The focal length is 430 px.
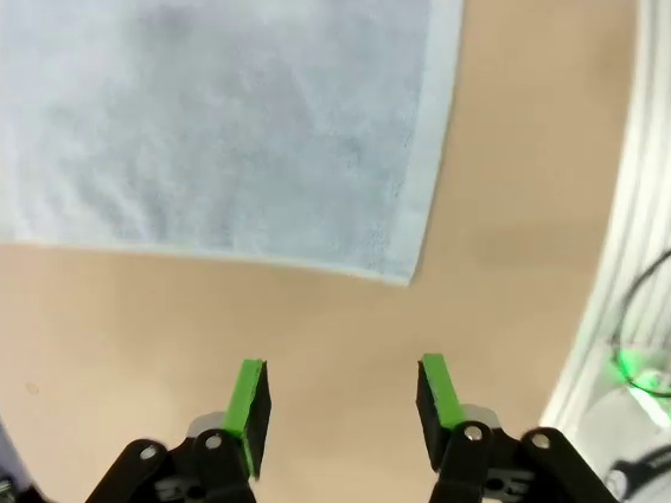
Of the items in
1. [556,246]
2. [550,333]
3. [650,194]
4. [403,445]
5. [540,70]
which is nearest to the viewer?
[540,70]

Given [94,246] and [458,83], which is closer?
[458,83]

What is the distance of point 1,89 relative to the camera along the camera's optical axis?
24.5 centimetres

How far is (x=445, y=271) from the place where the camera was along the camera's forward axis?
0.27 m

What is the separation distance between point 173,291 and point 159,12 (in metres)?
0.19

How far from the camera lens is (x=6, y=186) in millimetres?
275

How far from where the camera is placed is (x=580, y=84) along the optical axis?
0.22 metres

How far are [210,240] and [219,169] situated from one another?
4.9 centimetres

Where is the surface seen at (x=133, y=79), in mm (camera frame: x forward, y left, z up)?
(239, 129, 110)

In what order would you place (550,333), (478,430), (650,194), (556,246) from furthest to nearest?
(650,194)
(550,333)
(556,246)
(478,430)

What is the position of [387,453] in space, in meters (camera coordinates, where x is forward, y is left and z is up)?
(0.333, -0.043, -0.171)

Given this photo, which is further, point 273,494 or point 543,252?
point 273,494

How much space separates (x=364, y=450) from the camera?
333 mm

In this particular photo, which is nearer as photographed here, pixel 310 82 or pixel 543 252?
pixel 310 82

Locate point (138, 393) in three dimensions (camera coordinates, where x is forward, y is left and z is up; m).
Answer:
(0.338, 0.175, -0.124)

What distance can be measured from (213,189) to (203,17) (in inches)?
4.30

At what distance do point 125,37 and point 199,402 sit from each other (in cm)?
28.4

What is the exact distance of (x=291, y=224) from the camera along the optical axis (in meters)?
0.27

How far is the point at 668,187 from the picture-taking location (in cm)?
36.0

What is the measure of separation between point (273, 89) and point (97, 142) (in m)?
0.13

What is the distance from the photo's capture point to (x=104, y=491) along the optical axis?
7.7cm

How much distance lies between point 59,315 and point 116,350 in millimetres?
62

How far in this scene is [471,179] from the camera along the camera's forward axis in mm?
245
